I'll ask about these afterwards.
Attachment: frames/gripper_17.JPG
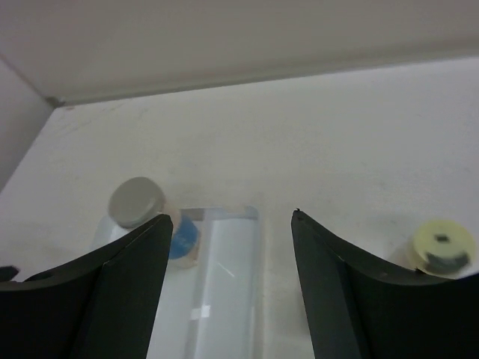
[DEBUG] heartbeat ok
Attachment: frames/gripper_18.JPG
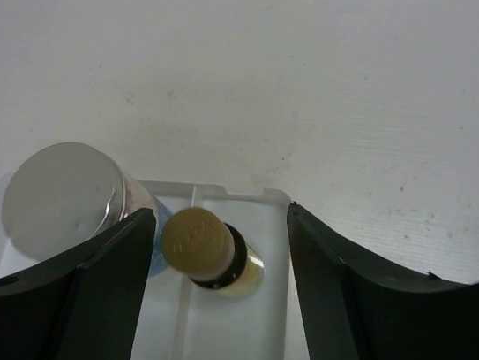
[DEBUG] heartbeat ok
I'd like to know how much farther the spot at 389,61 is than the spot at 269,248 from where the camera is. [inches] About 1.8 inches.
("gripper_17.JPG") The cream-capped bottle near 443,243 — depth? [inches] Close to 9.8 inches.
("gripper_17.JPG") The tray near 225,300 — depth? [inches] Around 14.9 inches.
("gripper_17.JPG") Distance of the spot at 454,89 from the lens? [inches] It's 17.9 inches away.
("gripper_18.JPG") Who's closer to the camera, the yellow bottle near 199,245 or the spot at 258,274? The yellow bottle near 199,245 is closer.
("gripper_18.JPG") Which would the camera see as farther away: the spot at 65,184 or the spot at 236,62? That would be the spot at 236,62.
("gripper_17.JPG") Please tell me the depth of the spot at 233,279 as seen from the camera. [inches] 15.4 inches or so.
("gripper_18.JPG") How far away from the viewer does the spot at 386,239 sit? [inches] Roughly 11.2 inches from the viewpoint.
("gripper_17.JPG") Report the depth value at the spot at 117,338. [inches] Roughly 3.4 inches.
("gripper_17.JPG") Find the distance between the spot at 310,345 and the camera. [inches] 12.9 inches, roughly.
